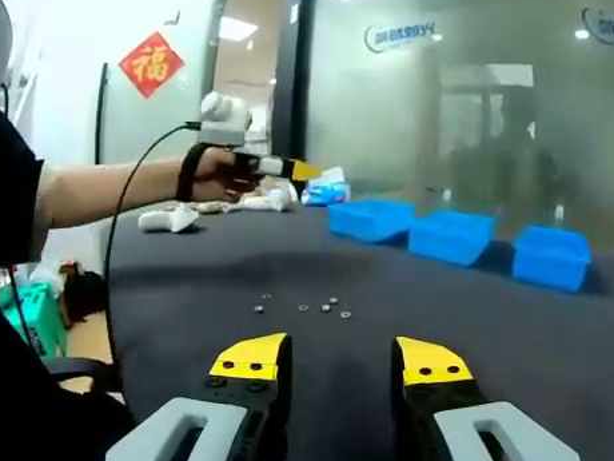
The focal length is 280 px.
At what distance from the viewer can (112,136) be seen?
1353 millimetres

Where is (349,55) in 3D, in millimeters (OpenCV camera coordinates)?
(123, -564, 783)

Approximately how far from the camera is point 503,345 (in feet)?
0.62

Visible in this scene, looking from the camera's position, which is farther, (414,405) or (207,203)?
(207,203)

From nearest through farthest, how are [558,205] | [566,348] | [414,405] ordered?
1. [414,405]
2. [566,348]
3. [558,205]

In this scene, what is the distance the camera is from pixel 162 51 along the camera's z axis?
135.4 centimetres

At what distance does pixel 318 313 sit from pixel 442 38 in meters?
0.72

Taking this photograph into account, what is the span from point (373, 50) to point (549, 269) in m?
0.76

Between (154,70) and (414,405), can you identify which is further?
(154,70)

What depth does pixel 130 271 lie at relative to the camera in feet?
1.11

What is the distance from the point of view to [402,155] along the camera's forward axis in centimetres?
71.8

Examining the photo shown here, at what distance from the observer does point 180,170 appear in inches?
13.46

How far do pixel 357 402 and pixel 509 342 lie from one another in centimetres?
15.0

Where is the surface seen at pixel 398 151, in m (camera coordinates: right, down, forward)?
(0.248, -0.215, 0.724)

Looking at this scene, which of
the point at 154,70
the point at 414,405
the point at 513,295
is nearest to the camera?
the point at 414,405

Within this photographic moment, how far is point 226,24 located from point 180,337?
6.469 feet

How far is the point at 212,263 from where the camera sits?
392 mm

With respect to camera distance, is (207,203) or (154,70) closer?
(207,203)

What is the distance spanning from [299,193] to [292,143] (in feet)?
0.60

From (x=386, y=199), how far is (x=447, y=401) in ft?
2.49

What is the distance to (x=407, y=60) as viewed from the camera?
63.7 centimetres

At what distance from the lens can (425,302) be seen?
283mm

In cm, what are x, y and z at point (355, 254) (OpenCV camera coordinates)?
(7.7, 3.9, 44.3)
